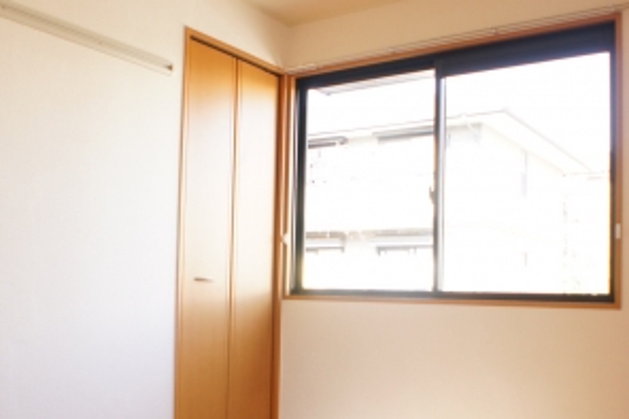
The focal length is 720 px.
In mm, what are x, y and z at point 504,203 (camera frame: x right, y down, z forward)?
(980, -24, 3789)

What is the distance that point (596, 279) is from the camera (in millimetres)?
3434

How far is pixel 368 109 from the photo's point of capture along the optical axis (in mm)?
4377

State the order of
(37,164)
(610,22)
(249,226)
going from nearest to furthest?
(37,164) → (610,22) → (249,226)

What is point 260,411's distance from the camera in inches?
163

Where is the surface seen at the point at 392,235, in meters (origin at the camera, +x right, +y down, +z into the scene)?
(0.44, 0.15, 4.15)

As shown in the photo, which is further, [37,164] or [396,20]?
[396,20]

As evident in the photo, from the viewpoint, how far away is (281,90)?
4.51 meters

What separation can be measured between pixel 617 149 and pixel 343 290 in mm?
1653

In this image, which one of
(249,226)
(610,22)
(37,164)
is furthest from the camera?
(249,226)

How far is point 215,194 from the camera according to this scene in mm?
3942

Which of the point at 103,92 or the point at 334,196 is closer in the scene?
the point at 103,92

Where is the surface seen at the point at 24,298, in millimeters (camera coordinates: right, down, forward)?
(-1169, 361, 2836)

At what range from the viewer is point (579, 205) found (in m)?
3.53

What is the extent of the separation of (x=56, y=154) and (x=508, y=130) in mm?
2269

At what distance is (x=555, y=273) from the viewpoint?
355 cm

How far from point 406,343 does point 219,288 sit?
106 cm

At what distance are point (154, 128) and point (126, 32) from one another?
45 cm

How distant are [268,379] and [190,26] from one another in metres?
2.04

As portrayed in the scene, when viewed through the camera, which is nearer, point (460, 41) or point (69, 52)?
point (69, 52)

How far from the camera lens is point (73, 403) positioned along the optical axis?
3.00 m

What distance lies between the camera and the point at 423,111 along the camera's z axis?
4.14m

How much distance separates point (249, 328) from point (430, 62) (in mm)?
1795
